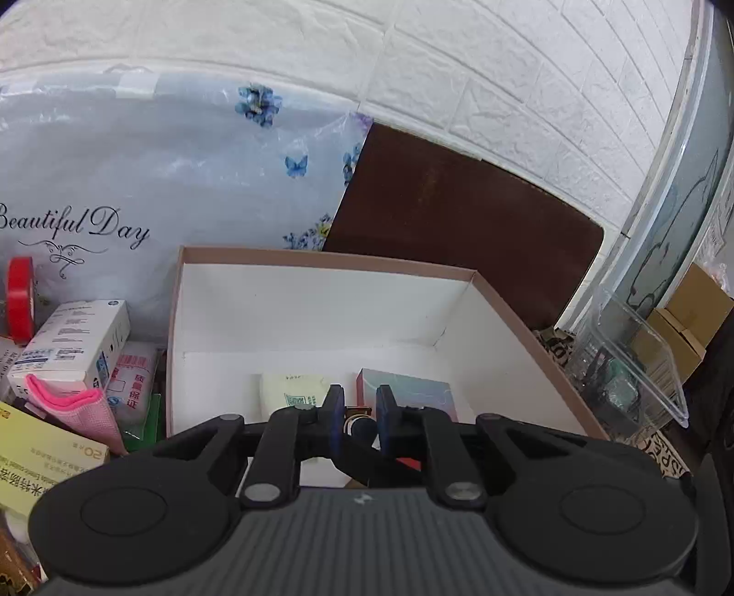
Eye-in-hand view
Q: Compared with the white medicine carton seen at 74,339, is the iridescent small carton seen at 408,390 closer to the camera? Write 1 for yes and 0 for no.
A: 0
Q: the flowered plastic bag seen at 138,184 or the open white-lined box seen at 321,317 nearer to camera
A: The flowered plastic bag.
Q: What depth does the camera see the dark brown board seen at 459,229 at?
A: 34.8 cm.
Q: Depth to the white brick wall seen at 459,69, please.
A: 26.4 cm.
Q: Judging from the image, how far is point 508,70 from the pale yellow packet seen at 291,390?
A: 39.8 cm.
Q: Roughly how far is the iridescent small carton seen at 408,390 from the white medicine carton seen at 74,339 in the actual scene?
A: 29.9 cm.
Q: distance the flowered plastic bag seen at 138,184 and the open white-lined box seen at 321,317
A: 20.5 cm.
